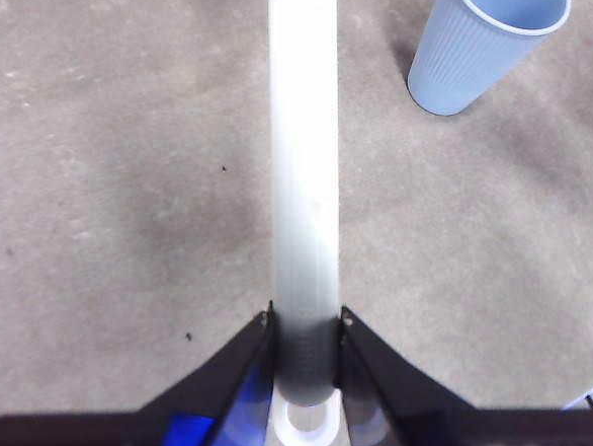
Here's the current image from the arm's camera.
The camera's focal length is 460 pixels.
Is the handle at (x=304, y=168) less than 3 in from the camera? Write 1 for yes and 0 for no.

0

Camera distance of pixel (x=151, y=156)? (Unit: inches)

Around 13.0 in.

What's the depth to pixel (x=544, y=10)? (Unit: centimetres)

Around 31.3 cm.

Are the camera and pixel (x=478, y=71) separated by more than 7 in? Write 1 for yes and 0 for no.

1

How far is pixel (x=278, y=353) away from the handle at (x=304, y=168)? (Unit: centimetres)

Around 4.9 cm.

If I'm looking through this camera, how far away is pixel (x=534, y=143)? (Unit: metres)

Around 0.386 m.

